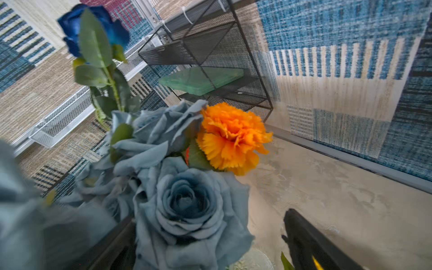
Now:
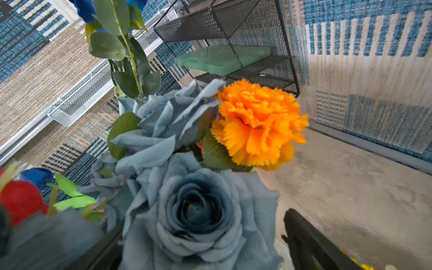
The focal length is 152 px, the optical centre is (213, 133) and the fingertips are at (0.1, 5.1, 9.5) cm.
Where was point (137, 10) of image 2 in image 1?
[120, 47]
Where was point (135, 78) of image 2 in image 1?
[117, 102]
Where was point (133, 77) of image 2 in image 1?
[115, 101]
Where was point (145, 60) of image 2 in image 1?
[127, 86]
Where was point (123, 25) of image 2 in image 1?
[106, 59]
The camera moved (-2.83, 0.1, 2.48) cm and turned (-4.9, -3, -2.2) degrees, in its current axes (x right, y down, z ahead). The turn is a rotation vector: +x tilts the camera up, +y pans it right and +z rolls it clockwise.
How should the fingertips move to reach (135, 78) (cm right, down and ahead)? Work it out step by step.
In image 1: (117, 102)
Lens distortion: small, but non-square pixels can throw off triangulation
Depth by eye ≈ 19.3 cm
Right of the camera ≈ -9.9 cm
Down from the camera ≈ -6.5 cm
From the fingertips = (right, down, depth) − fingertips = (-9.9, -6.5, 19.3) − (0.1, 5.1, 9.5) = (-10.0, -11.6, 9.8) cm
Would the fingertips close on that exact spot? no
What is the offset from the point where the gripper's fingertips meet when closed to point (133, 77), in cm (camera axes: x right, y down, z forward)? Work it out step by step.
In image 1: (115, 101)
Lens distortion: small
With the camera's turn undone = (115, 101) rotated by (4.9, 3, 2.2) degrees = (125, 85)
Parallax in x = 125 − 133 = -8 px, too small to triangulate
Depth by eye ≈ 19.4 cm
Right of the camera ≈ -10.2 cm
Down from the camera ≈ -6.7 cm
From the fingertips = (right, down, depth) − fingertips = (-10.2, -6.7, 19.4) − (0.1, 5.1, 9.5) = (-10.3, -11.8, 9.9) cm
Would the fingertips close on that exact spot? no
